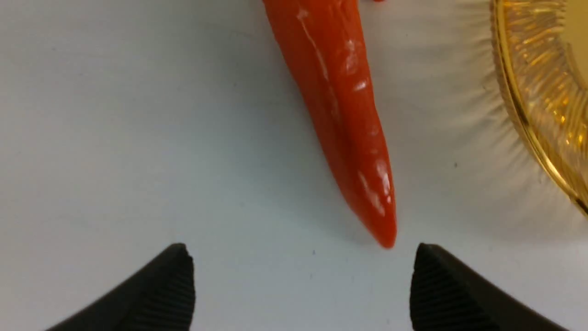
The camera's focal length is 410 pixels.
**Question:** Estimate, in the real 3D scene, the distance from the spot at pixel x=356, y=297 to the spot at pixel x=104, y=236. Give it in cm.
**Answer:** 12.1

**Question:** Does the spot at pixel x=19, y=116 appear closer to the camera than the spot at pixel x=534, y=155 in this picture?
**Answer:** yes

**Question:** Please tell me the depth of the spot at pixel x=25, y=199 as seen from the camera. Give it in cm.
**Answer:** 17.3

